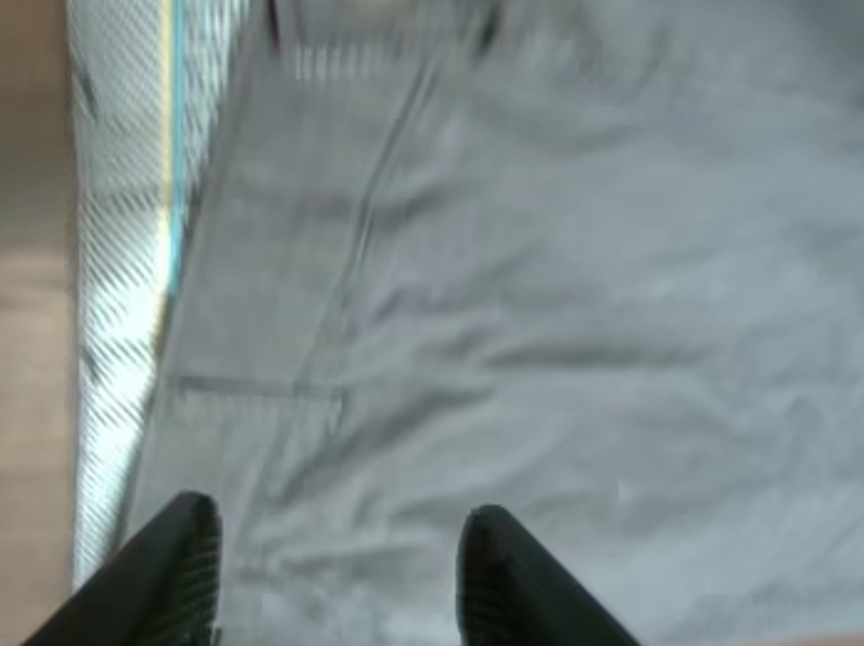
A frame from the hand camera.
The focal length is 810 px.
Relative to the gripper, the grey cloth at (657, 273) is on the right.
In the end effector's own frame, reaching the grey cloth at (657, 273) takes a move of 94 mm right, 40 mm down and 143 mm forward.
